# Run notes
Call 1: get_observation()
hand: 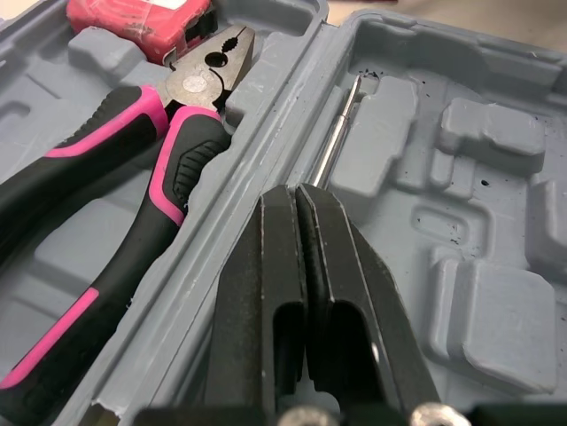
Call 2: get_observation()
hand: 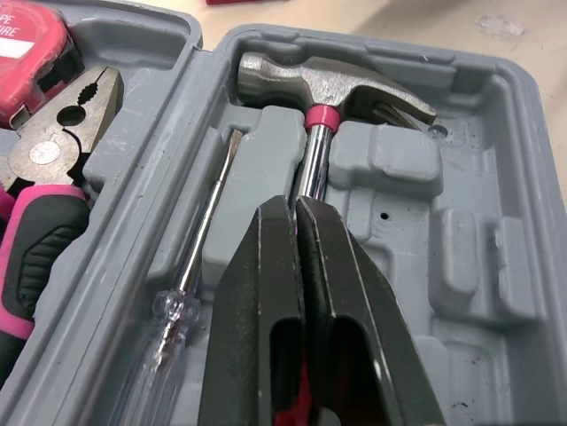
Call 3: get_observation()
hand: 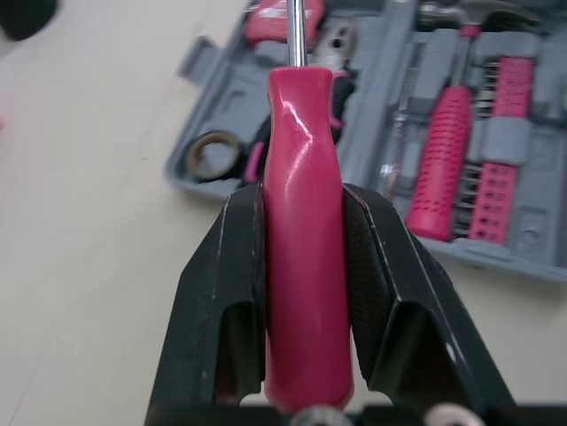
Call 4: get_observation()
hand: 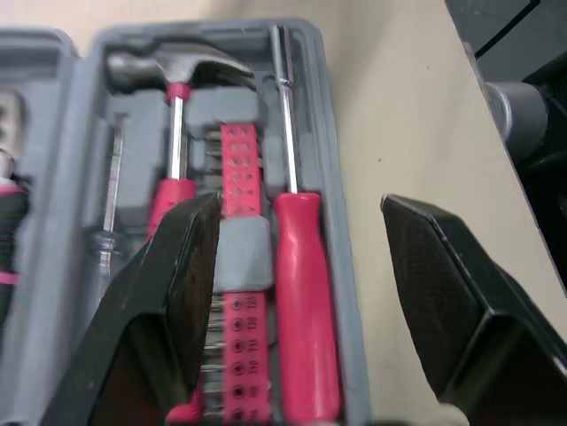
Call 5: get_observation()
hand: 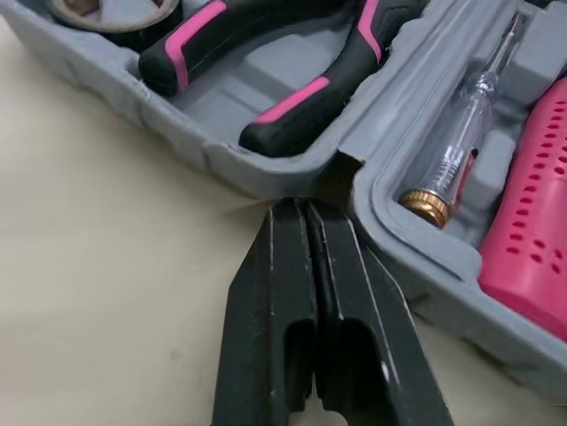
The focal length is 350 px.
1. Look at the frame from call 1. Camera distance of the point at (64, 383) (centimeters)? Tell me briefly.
Measured from the camera, the point at (64, 383) is 8.3cm away.
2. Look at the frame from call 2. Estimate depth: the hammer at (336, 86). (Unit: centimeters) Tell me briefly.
The hammer at (336, 86) appears at a camera distance of 12.4cm.
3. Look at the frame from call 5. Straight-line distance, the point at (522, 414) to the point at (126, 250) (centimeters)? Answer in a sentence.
The estimated distance from the point at (126, 250) to the point at (522, 414) is 10.4cm.
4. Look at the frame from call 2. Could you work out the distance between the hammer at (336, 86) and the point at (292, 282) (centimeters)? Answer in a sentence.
The point at (292, 282) lies at a distance from the hammer at (336, 86) of about 8.6cm.
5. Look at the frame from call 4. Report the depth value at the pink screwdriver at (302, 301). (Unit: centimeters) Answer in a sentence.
Relative to the camera, the pink screwdriver at (302, 301) sits at a depth of 12.2cm.
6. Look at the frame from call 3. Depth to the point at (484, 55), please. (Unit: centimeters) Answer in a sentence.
From where the picture was taken, the point at (484, 55) is about 22.8cm away.
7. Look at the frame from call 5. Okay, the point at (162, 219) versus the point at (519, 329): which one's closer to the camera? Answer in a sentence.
Between the point at (162, 219) and the point at (519, 329), the lens is nearest to the point at (519, 329).
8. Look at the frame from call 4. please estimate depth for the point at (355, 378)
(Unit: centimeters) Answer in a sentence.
The distance from the camera to the point at (355, 378) comes out to 11.6cm.
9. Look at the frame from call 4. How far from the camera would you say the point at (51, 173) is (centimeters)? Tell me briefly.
The scene depth at the point at (51, 173) is 14.2cm.
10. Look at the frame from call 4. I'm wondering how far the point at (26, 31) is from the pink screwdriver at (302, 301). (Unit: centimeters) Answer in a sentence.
From the pink screwdriver at (302, 301) to the point at (26, 31) it is 18.3cm.
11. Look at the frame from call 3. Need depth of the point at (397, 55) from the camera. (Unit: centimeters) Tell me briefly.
From the lens, the point at (397, 55) is about 24.1cm away.
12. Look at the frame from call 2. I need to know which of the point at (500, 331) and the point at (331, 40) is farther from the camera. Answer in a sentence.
Between the point at (331, 40) and the point at (500, 331), the one that lies farther from the camera is the point at (331, 40).
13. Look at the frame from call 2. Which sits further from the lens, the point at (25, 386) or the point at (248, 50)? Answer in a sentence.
Comparing how far the point at (248, 50) and the point at (25, 386) are from the camera, the farther is the point at (248, 50).
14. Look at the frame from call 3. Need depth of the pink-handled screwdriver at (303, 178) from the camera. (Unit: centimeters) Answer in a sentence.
Relative to the camera, the pink-handled screwdriver at (303, 178) sits at a depth of 8.3cm.
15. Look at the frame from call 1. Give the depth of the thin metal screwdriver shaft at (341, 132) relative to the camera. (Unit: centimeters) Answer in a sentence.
From the lens, the thin metal screwdriver shaft at (341, 132) is about 12.4cm away.
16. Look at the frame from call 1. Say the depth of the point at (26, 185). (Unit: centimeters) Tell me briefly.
The camera is separated from the point at (26, 185) by 10.3cm.
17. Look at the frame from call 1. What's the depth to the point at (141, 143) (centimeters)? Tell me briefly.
The point at (141, 143) lies at roughly 12.0cm from the camera.
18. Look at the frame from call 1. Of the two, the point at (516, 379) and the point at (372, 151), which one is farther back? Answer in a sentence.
Comparing how far the point at (516, 379) and the point at (372, 151) are from the camera, the farther is the point at (372, 151).
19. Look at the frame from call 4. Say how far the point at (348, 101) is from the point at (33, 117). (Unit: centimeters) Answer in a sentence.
The point at (348, 101) and the point at (33, 117) sit about 15.3cm from each other.
